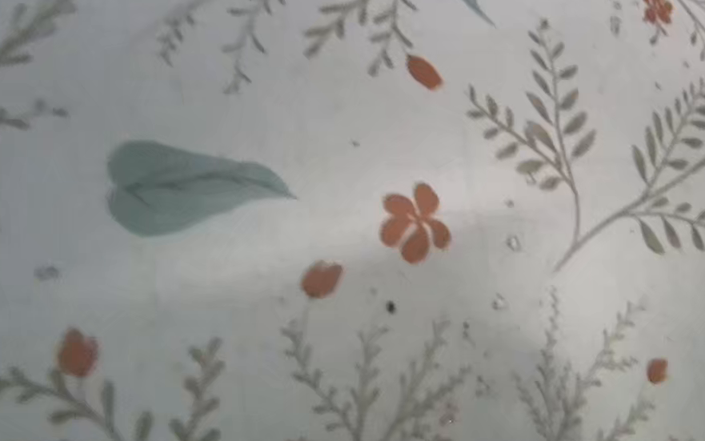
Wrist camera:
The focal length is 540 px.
(1) Of pixel x=685, y=24 and pixel x=202, y=339, which sits deeper in the scene?
Solution: Pixel x=685, y=24
(2) what depth is pixel x=589, y=354 at
Report lengths in cm. A rough figure will do.
Solution: ~12 centimeters
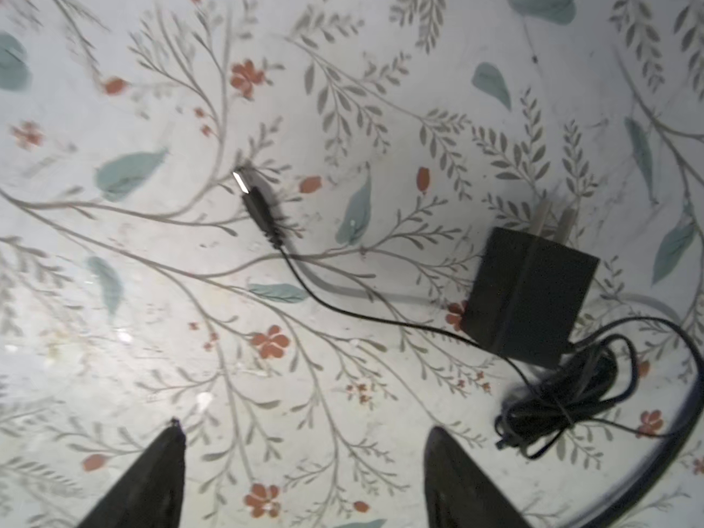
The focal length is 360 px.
(3) Of pixel x=575, y=484 and pixel x=612, y=223, which sits deeper in the scene?
Solution: Pixel x=575, y=484
(4) what depth is pixel x=672, y=97 at
Report lengths in cm. A rough figure will do.
Solution: ~19 centimeters
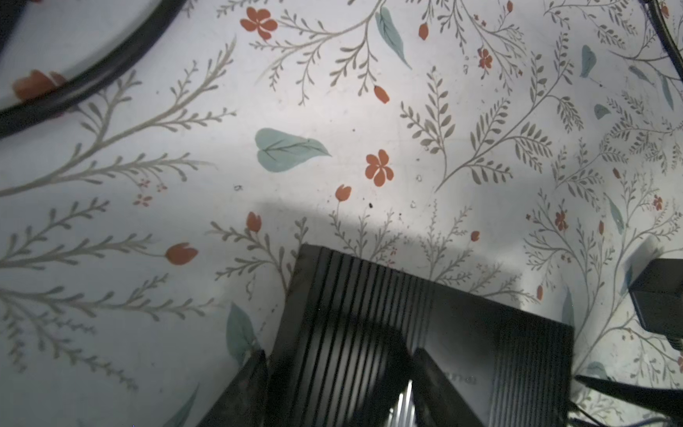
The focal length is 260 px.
(5) Of pixel x=566, y=121 and pixel x=69, y=422, which sits deeper in the scene?
Solution: Pixel x=566, y=121
(6) what depth is pixel x=488, y=123 at
Report lengths in cm. A rough figure will do.
Solution: ~16 centimeters
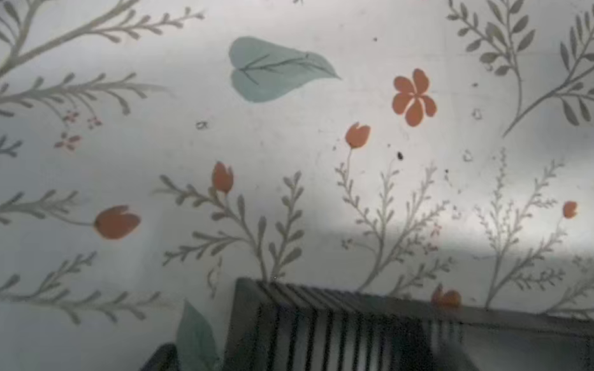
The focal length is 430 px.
(7) what depth is pixel x=319, y=338 at
Report lengths in cm. A rough figure will do.
Solution: ~10 centimeters
